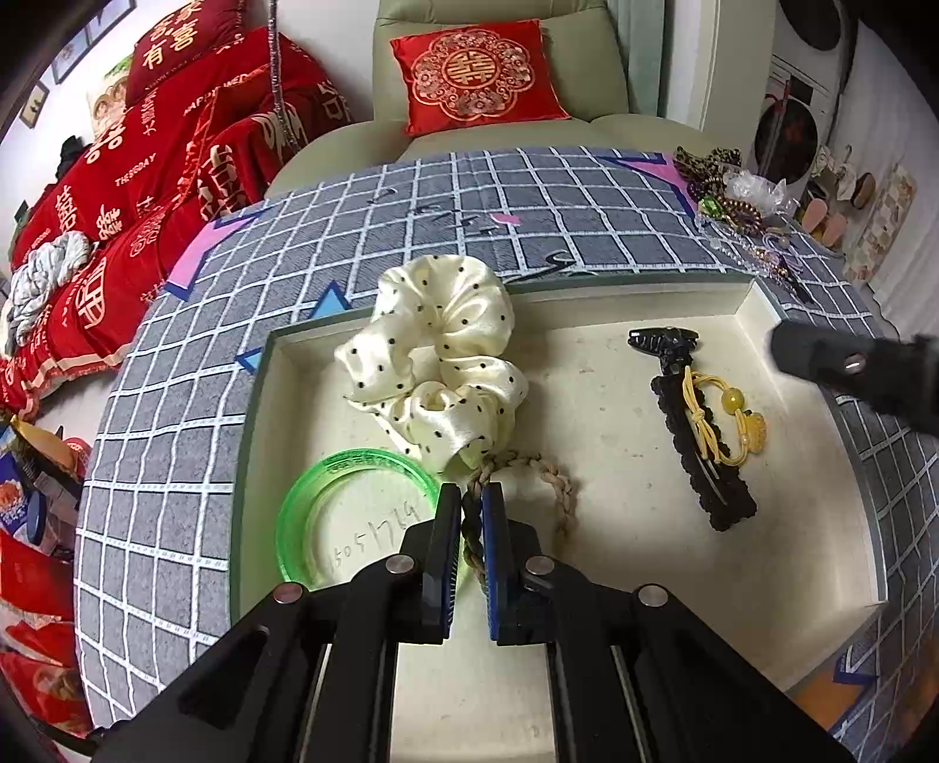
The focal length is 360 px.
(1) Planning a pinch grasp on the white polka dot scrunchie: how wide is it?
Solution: 2.4in.
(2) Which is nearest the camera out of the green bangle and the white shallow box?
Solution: The green bangle.
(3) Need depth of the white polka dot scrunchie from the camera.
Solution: 5.4in.
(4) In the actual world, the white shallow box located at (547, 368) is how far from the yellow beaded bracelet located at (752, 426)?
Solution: 4.3in.
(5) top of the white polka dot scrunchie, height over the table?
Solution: 2.1in.
